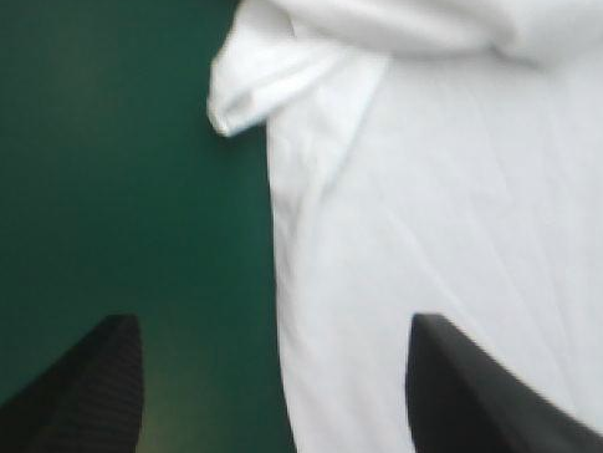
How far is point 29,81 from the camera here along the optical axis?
34.3 centimetres

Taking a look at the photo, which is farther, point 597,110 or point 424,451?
point 597,110

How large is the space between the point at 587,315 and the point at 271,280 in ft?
0.493

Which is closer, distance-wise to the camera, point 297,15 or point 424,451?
point 424,451

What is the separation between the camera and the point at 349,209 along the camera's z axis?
0.317 m

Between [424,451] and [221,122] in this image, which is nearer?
[424,451]

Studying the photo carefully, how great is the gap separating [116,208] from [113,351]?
9.44 inches

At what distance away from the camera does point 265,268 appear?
31.7 cm

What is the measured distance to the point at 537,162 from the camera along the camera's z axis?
0.313 meters

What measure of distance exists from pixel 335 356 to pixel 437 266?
0.219ft

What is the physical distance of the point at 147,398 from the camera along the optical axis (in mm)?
313

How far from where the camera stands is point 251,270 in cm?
31.7

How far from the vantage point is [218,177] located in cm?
32.6

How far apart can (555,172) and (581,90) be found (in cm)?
4.5

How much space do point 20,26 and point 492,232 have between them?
286mm

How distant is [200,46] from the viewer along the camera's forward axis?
1.104 feet

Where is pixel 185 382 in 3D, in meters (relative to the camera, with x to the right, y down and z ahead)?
(-0.058, 0.078, 0.312)

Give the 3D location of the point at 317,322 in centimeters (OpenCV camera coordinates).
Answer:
(0.8, 4.8, 30.8)

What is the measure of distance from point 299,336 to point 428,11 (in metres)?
0.177

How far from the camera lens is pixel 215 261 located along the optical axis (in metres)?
0.320

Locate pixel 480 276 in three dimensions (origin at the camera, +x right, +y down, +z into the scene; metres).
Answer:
(0.087, 0.024, 0.306)
